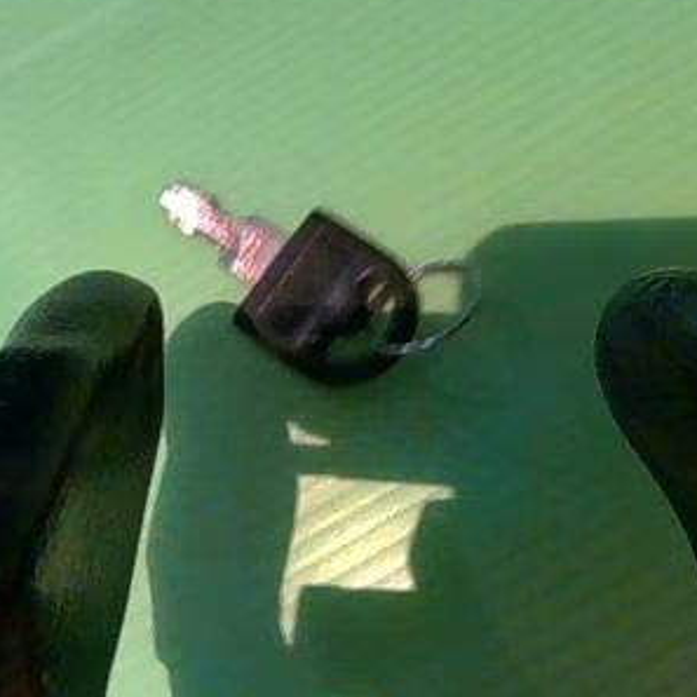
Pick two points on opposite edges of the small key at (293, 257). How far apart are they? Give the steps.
Actual span ≈ 2.0 cm
Edges: (245, 331), (323, 214)
Span in the image = √((323 − 245)² + (331 − 214)²) = 141 px
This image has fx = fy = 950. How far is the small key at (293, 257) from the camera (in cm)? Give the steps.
Distance = focal length × actual span ÷ span in the image = 950 × 2.0 ÷ 141 = 13.5 cm
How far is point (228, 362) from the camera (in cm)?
13.0
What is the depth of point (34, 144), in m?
0.150
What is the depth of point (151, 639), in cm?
11.8
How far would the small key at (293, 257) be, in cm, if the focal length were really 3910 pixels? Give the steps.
Distance = focal length × actual span ÷ span in the image = 3910 × 2.0 ÷ 141 = 55.5 cm
